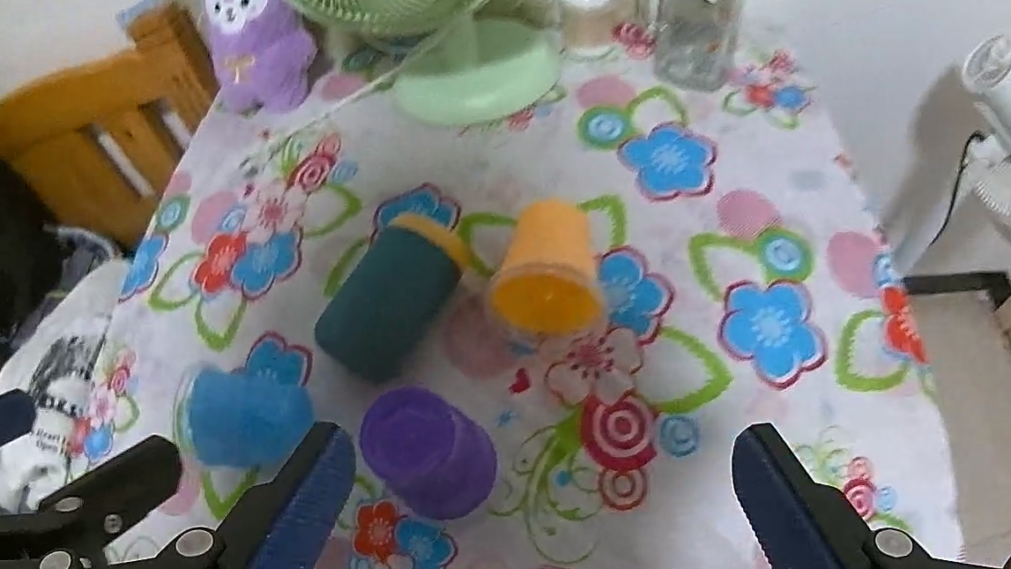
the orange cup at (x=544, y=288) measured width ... 0.063 m
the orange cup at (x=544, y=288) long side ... 0.089 m
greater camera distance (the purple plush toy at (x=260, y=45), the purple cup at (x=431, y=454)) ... the purple plush toy
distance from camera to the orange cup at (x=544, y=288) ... 0.341 m
